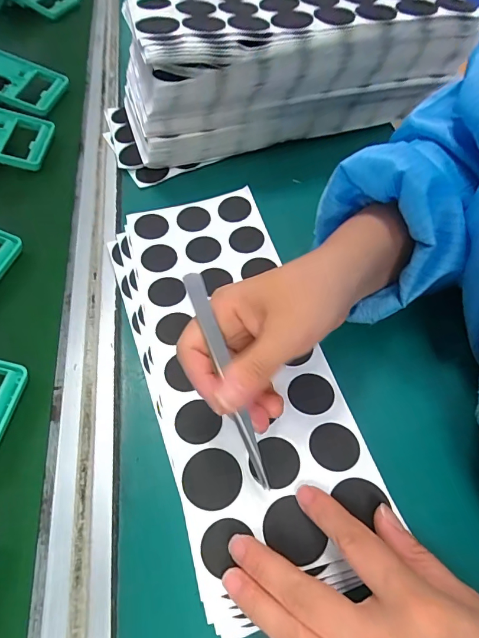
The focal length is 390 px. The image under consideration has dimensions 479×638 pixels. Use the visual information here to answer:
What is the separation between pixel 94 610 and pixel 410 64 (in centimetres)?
49.0

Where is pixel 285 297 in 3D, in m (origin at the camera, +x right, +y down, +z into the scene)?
(0.024, -0.010, 0.213)

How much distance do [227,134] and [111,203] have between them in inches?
5.13

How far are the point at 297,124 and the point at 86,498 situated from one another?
1.256 ft

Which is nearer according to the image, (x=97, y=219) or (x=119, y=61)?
(x=97, y=219)

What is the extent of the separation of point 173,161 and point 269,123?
100 millimetres

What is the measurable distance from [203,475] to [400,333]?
167mm

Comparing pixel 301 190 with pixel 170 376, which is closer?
pixel 170 376

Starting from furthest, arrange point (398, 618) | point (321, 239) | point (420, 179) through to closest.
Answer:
point (321, 239) → point (420, 179) → point (398, 618)

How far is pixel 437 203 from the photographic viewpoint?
0.780 ft

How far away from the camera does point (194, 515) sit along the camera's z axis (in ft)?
0.70

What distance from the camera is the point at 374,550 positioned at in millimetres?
171

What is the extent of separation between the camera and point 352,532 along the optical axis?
7.17 inches

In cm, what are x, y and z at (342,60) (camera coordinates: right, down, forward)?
(8.9, -22.2, 36.6)

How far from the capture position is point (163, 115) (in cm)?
35.7

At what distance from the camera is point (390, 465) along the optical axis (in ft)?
0.81

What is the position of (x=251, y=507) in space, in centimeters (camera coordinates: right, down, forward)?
(0.7, 10.8, 21.6)

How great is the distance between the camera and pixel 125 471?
0.23 metres

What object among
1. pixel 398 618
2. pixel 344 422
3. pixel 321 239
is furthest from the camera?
pixel 321 239

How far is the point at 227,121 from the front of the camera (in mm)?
384

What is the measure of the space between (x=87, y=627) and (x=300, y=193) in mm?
376

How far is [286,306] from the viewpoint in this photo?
0.21 meters

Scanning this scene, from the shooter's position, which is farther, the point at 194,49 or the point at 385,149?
the point at 194,49
